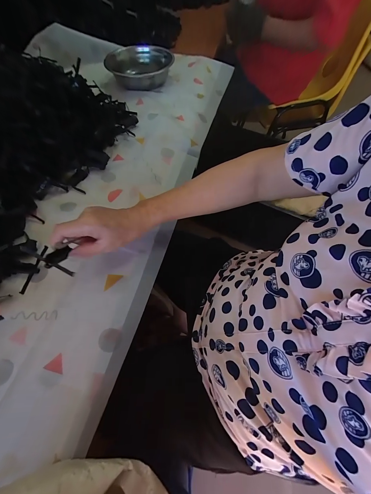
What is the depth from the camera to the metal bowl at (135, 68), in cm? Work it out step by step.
Edges: (103, 62), (173, 62)
Real span across the view ≈ 21.4 cm
Apparent span = 173 - 103 = 70 px
Focal length ≈ 210 px
Distance = focal length * real span / apparent span = 210 * 21.4 / 70 = 64.2 cm
